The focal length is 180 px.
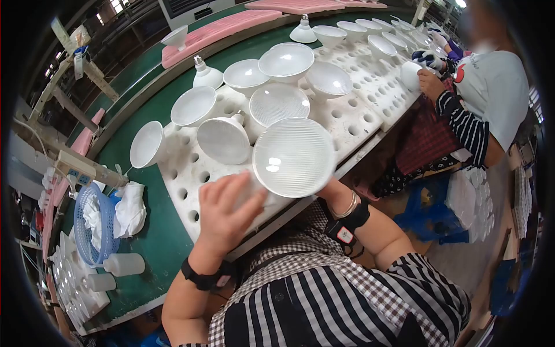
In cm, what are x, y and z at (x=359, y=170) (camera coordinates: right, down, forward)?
(59.0, -1.7, 119.0)

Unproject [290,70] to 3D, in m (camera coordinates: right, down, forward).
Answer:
(0.028, -0.217, 0.331)

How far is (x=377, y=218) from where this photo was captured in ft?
0.981

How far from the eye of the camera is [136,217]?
0.344 metres

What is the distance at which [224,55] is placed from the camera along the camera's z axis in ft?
1.880

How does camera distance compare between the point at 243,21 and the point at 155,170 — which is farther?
the point at 243,21

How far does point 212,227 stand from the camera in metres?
0.241

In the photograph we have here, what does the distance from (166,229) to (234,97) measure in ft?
1.301

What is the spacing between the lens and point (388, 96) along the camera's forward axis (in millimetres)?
437

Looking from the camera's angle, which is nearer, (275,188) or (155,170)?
(275,188)

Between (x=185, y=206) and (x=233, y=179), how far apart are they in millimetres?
196

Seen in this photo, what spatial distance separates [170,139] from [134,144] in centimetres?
10.5

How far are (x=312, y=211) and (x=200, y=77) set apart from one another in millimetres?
575

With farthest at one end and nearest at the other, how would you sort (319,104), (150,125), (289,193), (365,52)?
(365,52) > (319,104) > (150,125) > (289,193)

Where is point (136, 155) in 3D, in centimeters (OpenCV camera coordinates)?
(-32.5, -4.0, 31.0)

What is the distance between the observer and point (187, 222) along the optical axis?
0.345 m

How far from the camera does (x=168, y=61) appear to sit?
1.555ft

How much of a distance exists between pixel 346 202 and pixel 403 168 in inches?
19.92

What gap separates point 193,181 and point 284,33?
71.4 centimetres

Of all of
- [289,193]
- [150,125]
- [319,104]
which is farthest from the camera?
[319,104]

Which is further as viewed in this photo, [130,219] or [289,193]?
[130,219]

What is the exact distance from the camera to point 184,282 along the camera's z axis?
23.6cm

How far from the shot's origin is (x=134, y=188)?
0.370 metres
